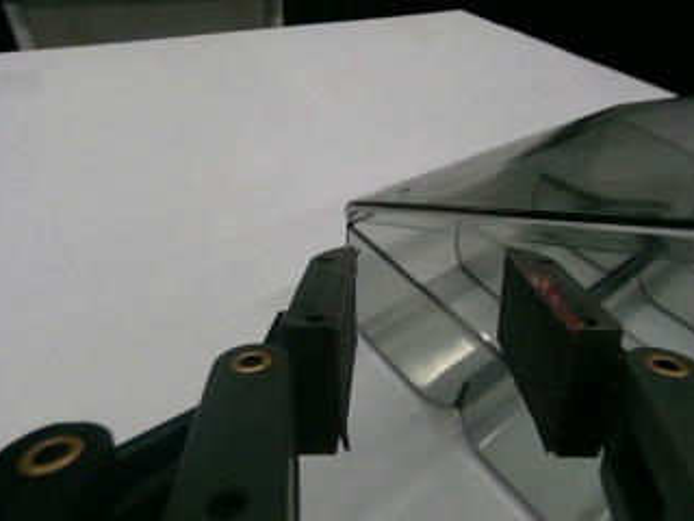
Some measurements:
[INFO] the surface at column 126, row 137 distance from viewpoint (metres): 0.28
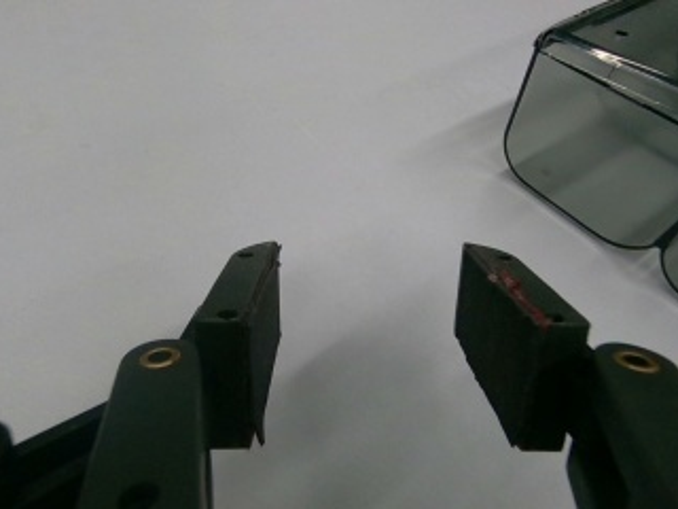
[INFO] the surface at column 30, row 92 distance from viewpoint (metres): 0.19
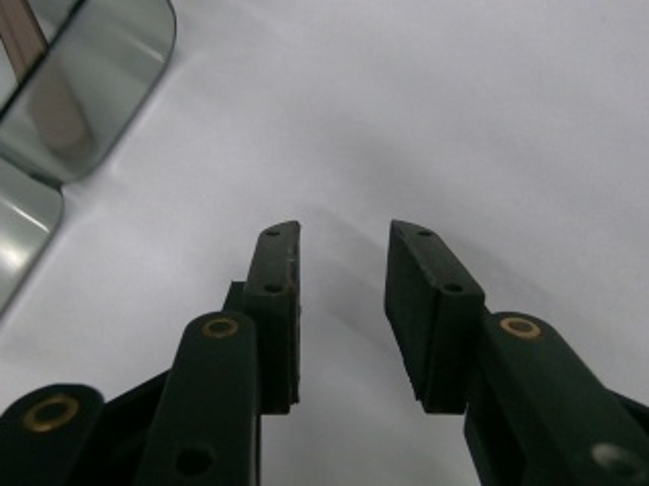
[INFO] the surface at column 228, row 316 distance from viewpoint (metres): 0.07
